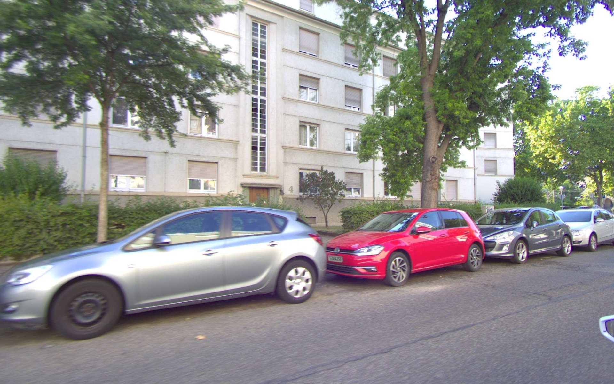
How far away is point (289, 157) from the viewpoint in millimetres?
20038

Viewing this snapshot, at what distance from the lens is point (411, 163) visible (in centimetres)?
1627

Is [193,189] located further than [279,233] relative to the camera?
Yes

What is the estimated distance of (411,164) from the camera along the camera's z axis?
54.0ft

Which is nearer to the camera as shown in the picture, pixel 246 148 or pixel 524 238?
pixel 524 238

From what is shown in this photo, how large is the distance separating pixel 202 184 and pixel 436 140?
12552 millimetres

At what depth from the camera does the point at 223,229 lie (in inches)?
174

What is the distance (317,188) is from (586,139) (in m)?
42.3

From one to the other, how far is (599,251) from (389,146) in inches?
314

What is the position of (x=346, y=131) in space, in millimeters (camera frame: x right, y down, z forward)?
(2744, -4466, 23186)

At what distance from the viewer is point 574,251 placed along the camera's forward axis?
33.9ft

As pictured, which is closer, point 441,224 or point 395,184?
point 441,224

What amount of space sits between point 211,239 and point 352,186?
19033mm

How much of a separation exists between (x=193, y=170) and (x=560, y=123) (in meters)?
45.1

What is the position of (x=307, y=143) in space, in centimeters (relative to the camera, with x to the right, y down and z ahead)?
(-10, -325, 2113)

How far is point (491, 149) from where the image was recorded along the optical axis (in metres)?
36.7

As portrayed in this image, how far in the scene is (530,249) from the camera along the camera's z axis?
29.2 feet

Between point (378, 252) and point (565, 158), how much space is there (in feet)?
150

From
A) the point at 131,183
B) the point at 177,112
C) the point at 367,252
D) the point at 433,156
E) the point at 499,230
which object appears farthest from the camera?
the point at 131,183

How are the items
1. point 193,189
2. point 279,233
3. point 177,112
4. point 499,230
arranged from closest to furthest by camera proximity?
point 279,233 < point 499,230 < point 177,112 < point 193,189

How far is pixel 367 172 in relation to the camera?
919 inches

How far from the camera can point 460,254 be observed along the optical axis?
23.2ft

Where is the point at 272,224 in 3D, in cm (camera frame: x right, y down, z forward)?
(-56, 45, 485)
